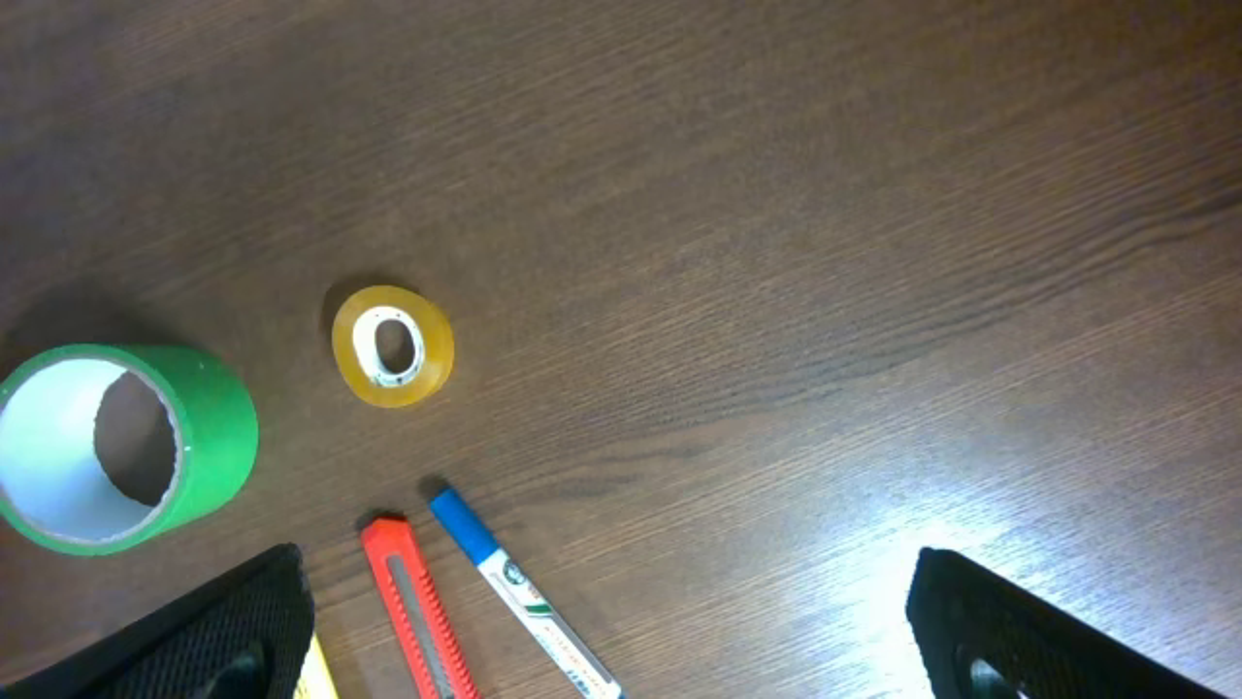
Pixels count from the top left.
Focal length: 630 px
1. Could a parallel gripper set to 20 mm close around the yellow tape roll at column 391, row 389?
No
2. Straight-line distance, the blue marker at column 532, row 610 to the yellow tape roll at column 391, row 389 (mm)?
126 mm
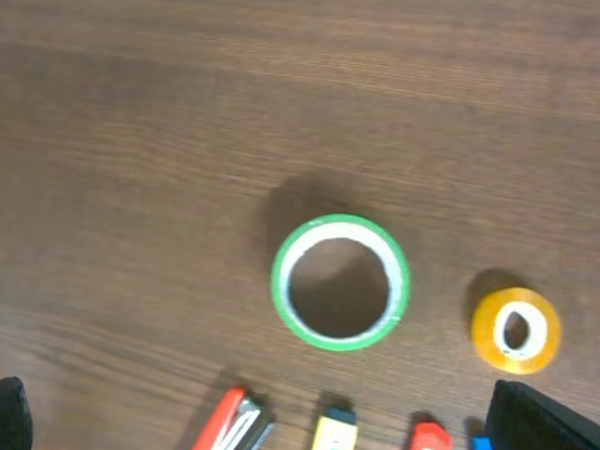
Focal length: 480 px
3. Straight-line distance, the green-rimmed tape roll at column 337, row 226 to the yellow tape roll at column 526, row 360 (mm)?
154 mm
